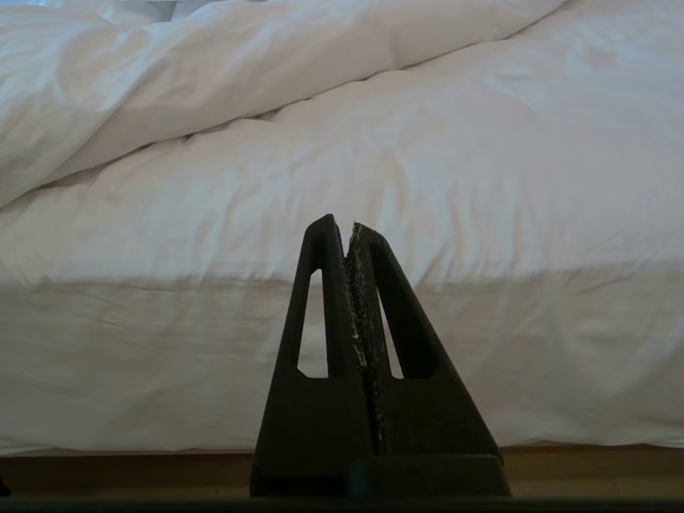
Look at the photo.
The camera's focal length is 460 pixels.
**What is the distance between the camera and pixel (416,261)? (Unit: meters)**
The depth at pixel (416,261) is 0.35 meters.

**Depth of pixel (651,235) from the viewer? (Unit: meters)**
The image puts pixel (651,235) at a depth of 0.37 meters.

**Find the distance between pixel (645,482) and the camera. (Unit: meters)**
The camera is separated from pixel (645,482) by 0.74 meters.

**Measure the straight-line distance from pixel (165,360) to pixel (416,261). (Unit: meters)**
Pixel (416,261) lies at a distance from pixel (165,360) of about 0.23 meters.

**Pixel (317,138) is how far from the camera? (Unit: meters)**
Pixel (317,138) has a depth from the camera of 0.43 meters.

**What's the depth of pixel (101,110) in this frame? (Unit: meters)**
The distance between the lens and pixel (101,110) is 0.35 meters.

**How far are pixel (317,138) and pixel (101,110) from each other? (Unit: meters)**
Measured point to point, pixel (317,138) and pixel (101,110) are 0.18 meters apart.

